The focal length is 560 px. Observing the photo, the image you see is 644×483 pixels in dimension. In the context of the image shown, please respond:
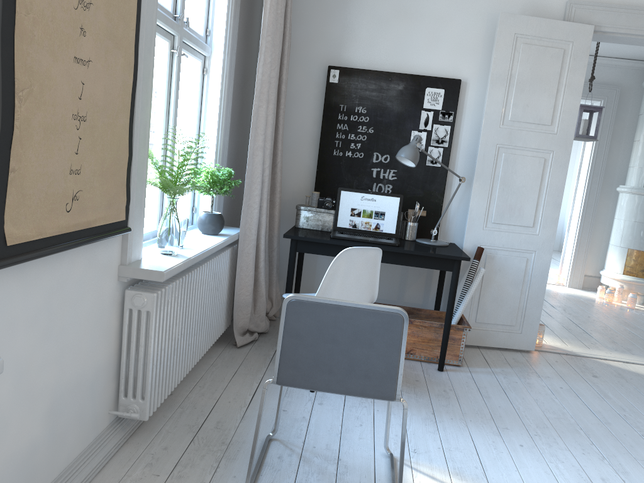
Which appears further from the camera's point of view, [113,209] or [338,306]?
[113,209]

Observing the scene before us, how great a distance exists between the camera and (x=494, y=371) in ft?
12.1

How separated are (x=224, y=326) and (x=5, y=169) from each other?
2.22m

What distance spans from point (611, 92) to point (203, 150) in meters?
5.53

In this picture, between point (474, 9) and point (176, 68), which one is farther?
point (474, 9)

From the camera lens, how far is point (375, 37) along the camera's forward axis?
3.99m

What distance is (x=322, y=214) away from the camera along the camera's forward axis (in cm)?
385

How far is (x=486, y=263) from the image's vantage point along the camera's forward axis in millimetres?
4023

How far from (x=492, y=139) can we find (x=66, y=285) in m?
3.02

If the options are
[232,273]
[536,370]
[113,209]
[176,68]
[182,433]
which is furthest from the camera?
[536,370]

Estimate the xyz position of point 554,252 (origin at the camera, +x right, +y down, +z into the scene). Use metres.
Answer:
(4.44, 0.01, 10.64)

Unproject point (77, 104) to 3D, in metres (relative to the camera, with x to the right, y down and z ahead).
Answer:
(-0.72, -0.43, 1.64)

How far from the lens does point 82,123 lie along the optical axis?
169 centimetres

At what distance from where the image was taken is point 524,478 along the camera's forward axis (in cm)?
240

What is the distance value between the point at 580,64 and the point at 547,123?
45 centimetres

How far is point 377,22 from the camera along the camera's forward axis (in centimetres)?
397

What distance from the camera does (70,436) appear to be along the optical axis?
1954 mm

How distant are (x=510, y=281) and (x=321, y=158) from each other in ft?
5.39

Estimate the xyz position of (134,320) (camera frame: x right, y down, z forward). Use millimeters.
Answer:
(-750, 274, 2228)

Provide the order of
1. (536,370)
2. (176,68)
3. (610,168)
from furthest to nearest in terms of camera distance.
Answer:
(610,168) → (536,370) → (176,68)

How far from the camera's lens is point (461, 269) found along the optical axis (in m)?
4.02

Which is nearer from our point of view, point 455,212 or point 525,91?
point 525,91

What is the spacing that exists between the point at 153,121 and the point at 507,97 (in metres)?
2.44
